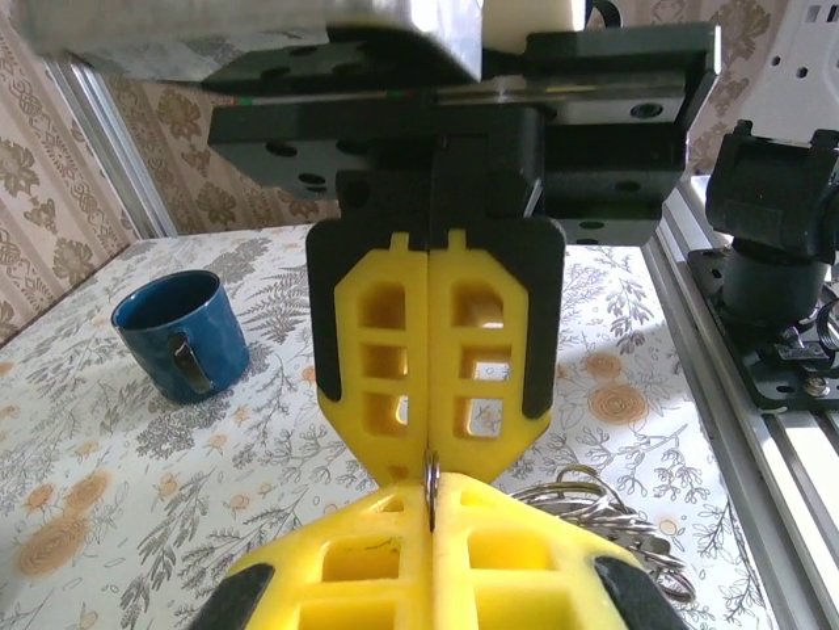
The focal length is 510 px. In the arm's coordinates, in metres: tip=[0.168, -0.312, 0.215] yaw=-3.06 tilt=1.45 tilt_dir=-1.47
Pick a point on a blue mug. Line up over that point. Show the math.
Blue mug: pixel (178, 327)
Going straight down, the gripper lands at: (433, 502)
Offset right in the image: about -0.211 m
Offset up in the image: about 0.261 m
Image right, in the arm's axes = (cos(yaw), sin(yaw)) = (cos(-3.06), sin(-3.06)) = (-0.997, -0.082)
Image up, in the arm's axes = (-sin(yaw), cos(yaw)) = (0.082, -0.997)
Move = offset right * image right + offset up * image up = -0.211 * (-0.997, -0.082) + 0.261 * (0.082, -0.997) = (0.232, -0.243) m
Goal = tip + move = (0.168, -0.312) + (0.232, -0.243) = (0.400, -0.555) m
Distance to move = sqrt(0.232^2 + (-0.243)^2) = 0.336 m
Lined up before the move (within 0.02 m)? 0.336 >= 0.02, so no
